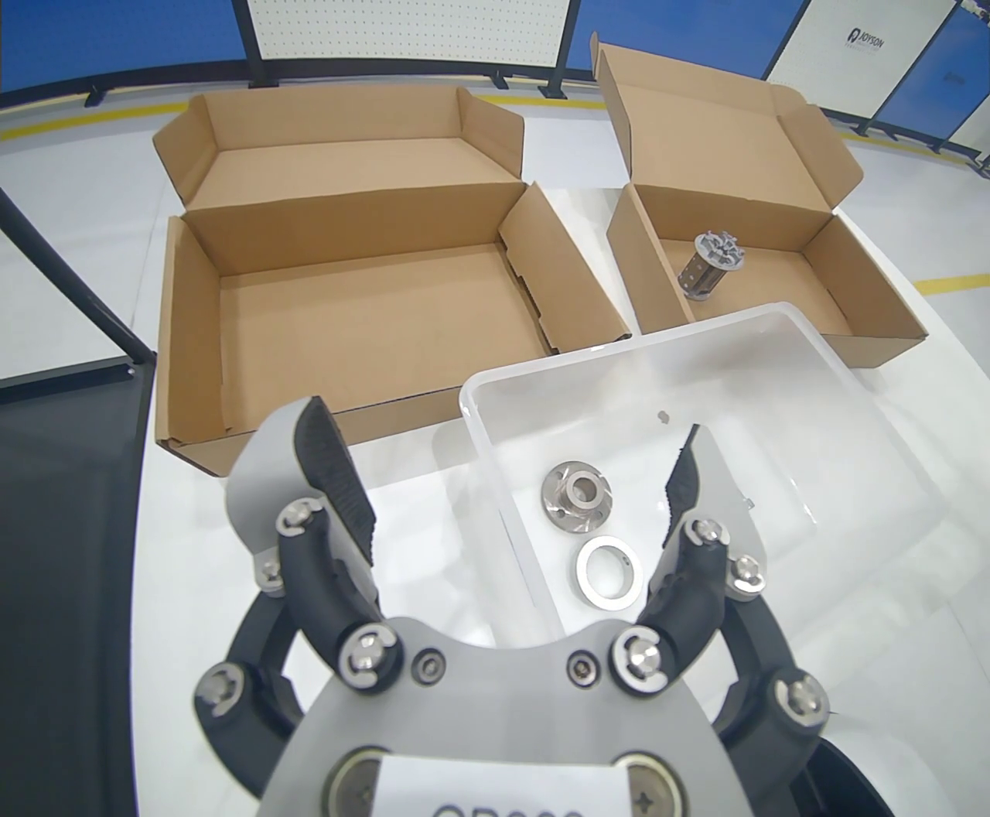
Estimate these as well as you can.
Check whether the hub at pixel (575, 494) measures more than 1.2 in from side to side. Answer yes or no. Answer: yes
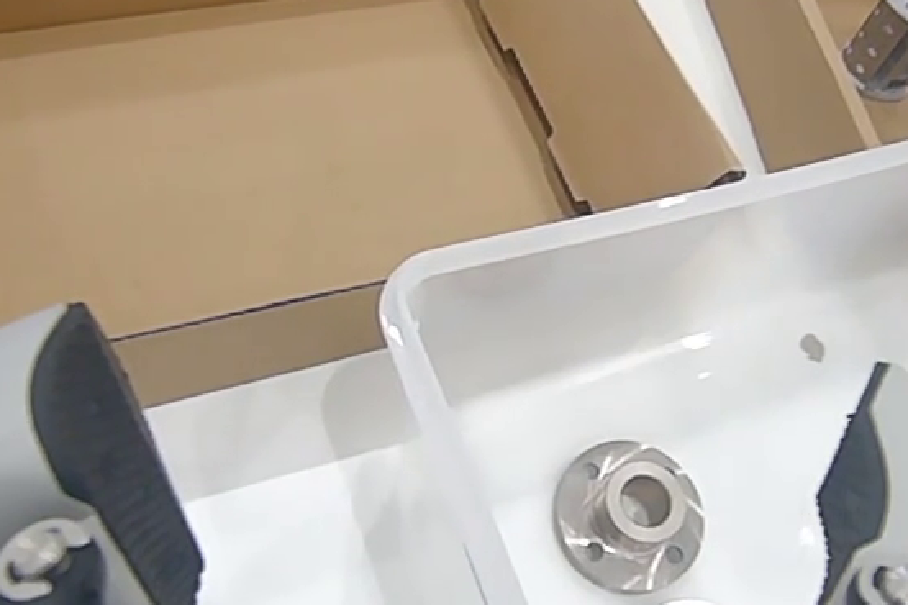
Check whether the flanged hub at pixel (625, 515) measures more than 5 in from side to side. Answer yes or no. Answer: no
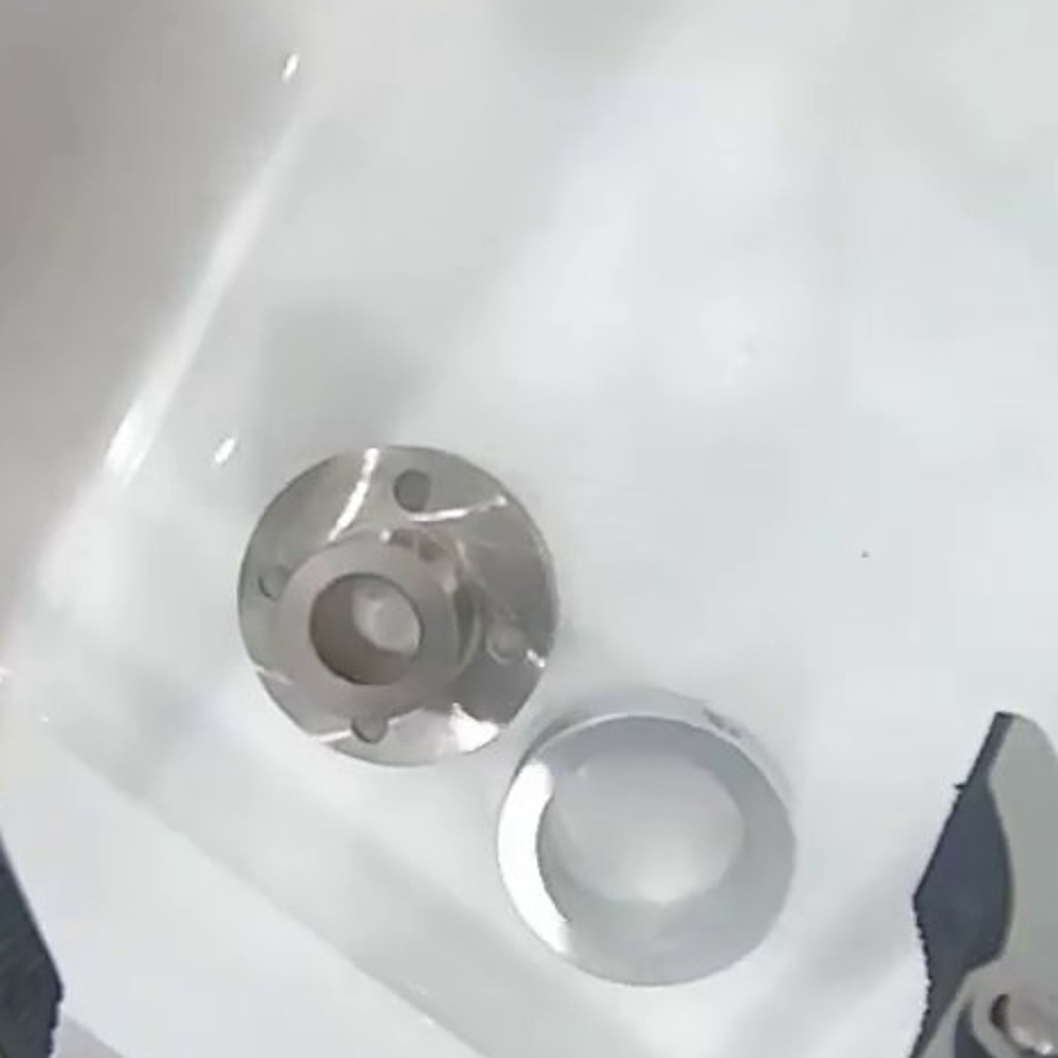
Check whether the flange at pixel (510, 599) measures more than 4.4 in from side to side. Answer yes or no. Answer: no
